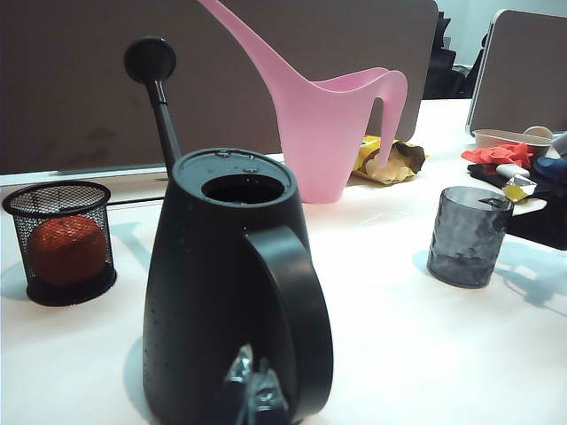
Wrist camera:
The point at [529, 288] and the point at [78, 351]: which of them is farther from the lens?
point at [529, 288]
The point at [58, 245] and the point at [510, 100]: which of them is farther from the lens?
point at [510, 100]
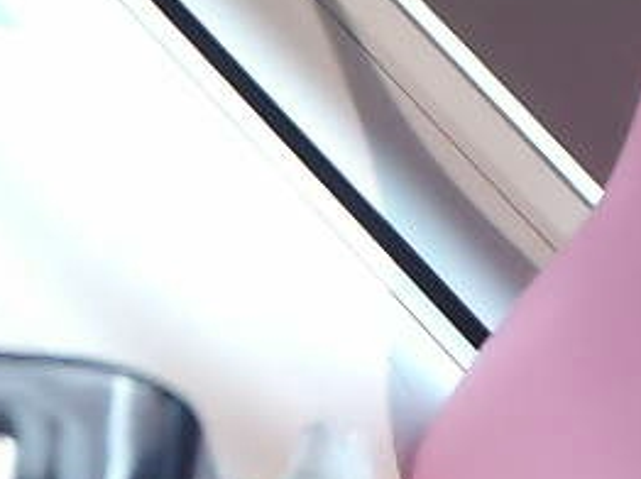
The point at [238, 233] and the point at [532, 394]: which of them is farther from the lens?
point at [238, 233]
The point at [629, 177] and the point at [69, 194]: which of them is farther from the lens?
point at [69, 194]
